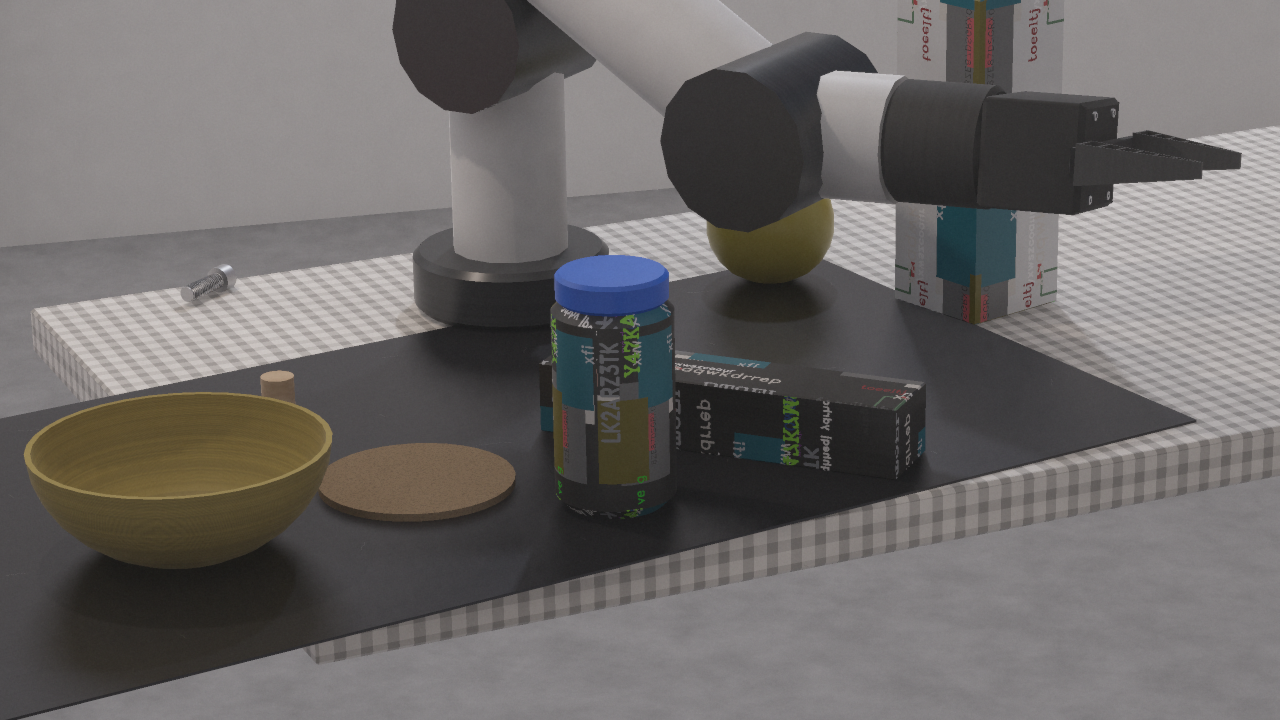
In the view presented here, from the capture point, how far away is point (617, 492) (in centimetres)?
162.9

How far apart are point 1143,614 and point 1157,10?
6.540 ft

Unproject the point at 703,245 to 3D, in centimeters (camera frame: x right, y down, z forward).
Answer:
(4.0, -7.2, 207.9)

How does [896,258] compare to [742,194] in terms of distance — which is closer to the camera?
[742,194]

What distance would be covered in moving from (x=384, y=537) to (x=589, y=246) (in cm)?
38.2

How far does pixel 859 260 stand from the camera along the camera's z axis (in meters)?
2.044

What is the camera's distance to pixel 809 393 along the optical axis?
169.4cm

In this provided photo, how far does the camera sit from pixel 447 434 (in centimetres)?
175.8

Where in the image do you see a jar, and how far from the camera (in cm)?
(613,386), 161.1 cm

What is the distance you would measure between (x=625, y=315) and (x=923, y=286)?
0.381 meters

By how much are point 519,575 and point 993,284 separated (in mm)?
457

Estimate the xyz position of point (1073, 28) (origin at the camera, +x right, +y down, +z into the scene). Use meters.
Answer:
(0.712, -0.545, 5.428)

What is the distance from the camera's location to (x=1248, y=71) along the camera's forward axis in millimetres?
5533

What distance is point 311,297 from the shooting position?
199.2cm

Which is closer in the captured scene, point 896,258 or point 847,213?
point 896,258

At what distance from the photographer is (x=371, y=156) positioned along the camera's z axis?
17.036 ft

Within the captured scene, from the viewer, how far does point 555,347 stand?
5.328ft

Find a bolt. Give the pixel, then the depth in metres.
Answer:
(211, 283), 1.990 metres
